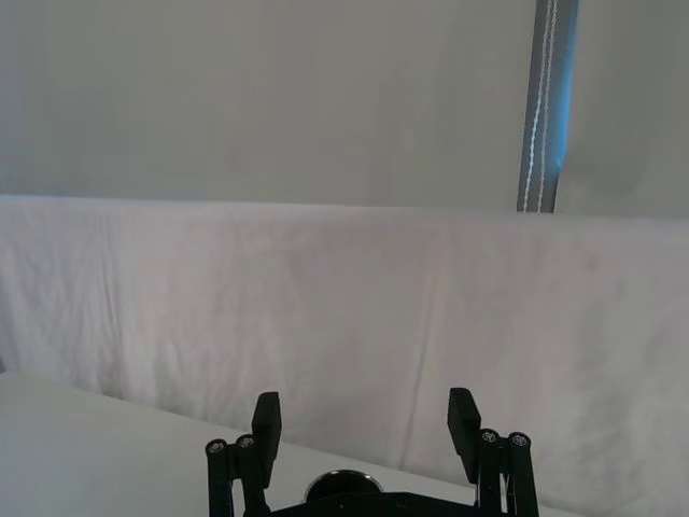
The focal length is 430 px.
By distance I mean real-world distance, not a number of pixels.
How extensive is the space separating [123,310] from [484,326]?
22.82 inches

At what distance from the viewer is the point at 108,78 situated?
3.127 feet

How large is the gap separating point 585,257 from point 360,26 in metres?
0.54

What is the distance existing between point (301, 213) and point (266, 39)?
0.44 m

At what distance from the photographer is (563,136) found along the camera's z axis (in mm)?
626

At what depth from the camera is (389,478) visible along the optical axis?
509mm

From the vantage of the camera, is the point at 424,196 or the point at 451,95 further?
the point at 424,196

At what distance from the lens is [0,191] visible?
1176 millimetres

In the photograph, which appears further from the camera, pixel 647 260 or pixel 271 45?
pixel 271 45

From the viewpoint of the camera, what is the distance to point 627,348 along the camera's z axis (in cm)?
46.0

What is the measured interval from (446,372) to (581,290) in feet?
0.61

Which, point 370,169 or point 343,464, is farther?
point 370,169

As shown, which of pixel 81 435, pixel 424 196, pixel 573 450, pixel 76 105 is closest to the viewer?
pixel 573 450

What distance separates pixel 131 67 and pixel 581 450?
1.08 metres

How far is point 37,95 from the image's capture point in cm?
104.4

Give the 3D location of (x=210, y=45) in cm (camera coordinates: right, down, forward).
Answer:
(-27.6, -43.9, 84.2)

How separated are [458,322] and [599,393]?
6.90 inches

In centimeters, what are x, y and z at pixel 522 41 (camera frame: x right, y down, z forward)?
(26.1, -33.6, 63.0)

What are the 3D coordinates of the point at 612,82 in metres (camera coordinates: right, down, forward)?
(0.378, -0.262, 0.603)

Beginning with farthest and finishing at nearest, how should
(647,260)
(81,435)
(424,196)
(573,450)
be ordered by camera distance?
(424,196) → (81,435) → (573,450) → (647,260)

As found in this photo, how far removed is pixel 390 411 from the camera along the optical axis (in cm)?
57.3

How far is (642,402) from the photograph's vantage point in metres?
0.47

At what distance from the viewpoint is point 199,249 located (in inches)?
24.69
